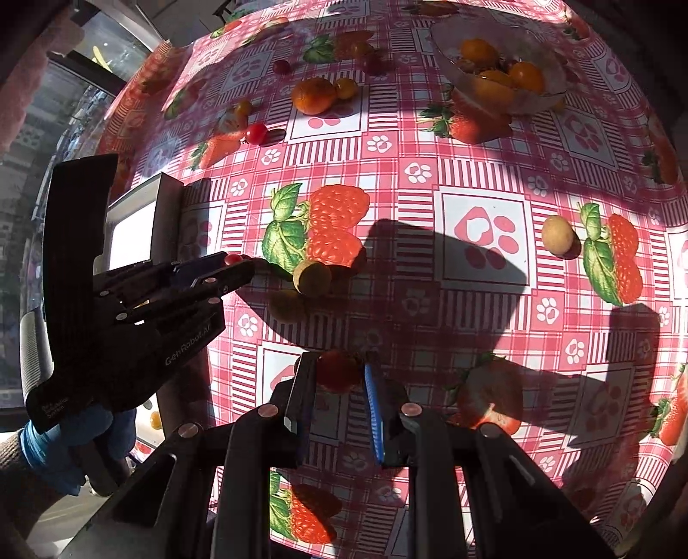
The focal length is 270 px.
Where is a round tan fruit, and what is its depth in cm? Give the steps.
Pixel: (285, 303)
Edges: (269, 311), (303, 302)
Size in pixels = √((303 - 269)² + (311 - 302)²) = 35 px
Actual size ≈ 2.4 cm
Depth = focal length · actual size / size in pixels = 270 · 2.4 / 35 = 18.5 cm
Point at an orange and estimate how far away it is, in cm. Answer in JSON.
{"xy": [314, 96], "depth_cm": 17.4}
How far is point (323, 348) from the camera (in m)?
0.18
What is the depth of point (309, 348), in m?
0.19
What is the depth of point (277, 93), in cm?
21.9
